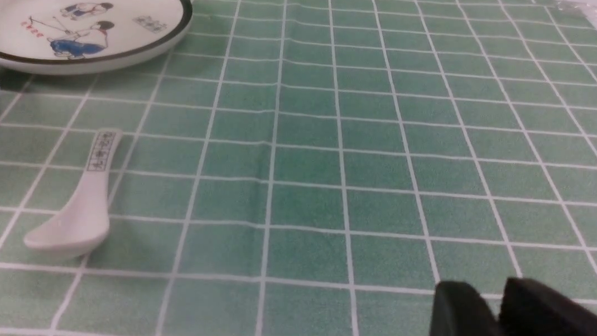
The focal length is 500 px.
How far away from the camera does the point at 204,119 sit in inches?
15.00

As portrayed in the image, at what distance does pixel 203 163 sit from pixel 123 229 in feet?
0.238

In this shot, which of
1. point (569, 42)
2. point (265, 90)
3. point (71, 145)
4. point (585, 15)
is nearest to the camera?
point (71, 145)

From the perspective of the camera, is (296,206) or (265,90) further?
(265,90)

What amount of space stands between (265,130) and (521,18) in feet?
1.168

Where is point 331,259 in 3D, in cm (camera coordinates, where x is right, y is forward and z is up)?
(1.9, 28.9, -5.3)

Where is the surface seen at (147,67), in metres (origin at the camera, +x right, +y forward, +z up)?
(-0.126, 0.430, 0.084)

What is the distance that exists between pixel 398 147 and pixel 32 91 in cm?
28.0

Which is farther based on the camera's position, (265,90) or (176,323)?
(265,90)

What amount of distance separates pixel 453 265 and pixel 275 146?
14.7cm

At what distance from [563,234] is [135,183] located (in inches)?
10.75

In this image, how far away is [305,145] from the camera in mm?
367

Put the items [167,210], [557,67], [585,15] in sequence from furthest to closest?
[585,15]
[557,67]
[167,210]

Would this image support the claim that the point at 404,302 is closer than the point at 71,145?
Yes

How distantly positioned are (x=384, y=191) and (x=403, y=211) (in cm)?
2.1

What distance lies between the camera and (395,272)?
0.934ft

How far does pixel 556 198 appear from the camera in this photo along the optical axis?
0.344 meters

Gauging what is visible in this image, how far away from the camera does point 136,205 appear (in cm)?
31.0

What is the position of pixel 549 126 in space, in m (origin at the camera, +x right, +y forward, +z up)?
(0.202, 0.409, 0.033)

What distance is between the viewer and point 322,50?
0.477m

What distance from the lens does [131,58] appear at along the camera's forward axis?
0.398 metres

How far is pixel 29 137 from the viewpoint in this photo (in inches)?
13.80

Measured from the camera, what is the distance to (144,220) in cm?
30.0
